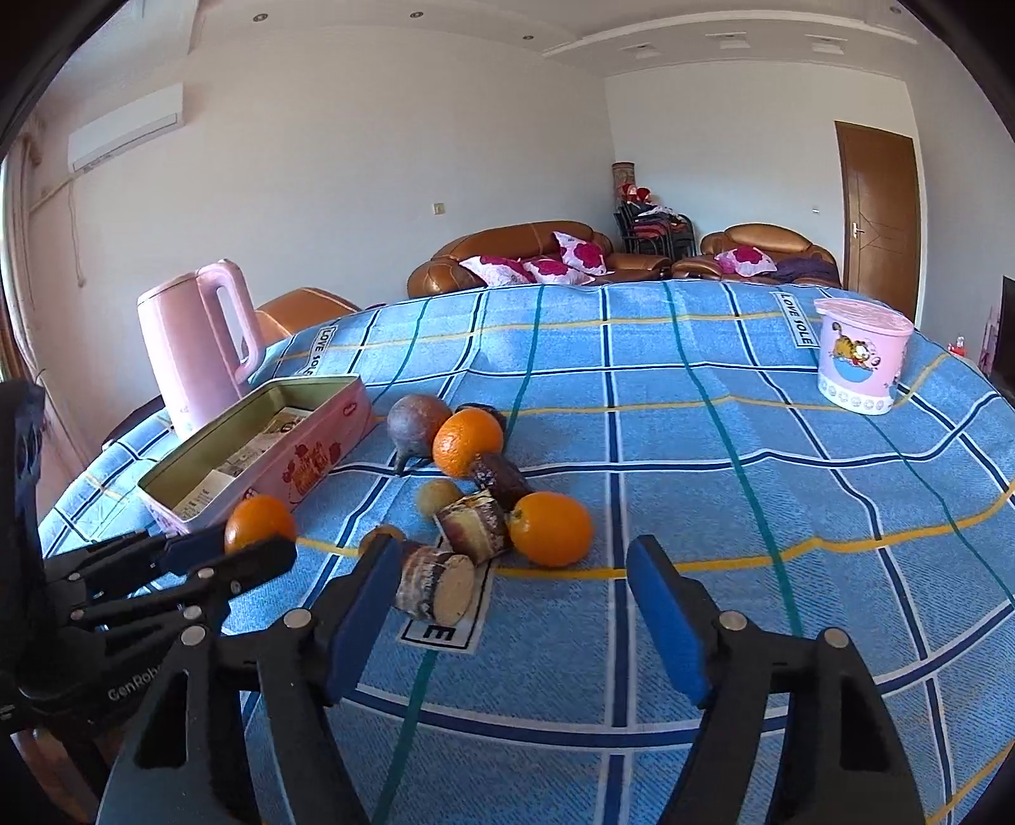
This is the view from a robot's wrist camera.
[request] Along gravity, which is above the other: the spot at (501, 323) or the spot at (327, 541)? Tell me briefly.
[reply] The spot at (501, 323) is higher.
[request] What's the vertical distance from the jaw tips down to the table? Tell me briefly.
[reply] The tips are 1.9 inches up.
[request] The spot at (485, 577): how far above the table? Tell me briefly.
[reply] It's 0.0 inches up.
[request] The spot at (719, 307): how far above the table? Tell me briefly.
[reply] It's 1.4 inches up.
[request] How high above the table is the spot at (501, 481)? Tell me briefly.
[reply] It's 0.9 inches up.
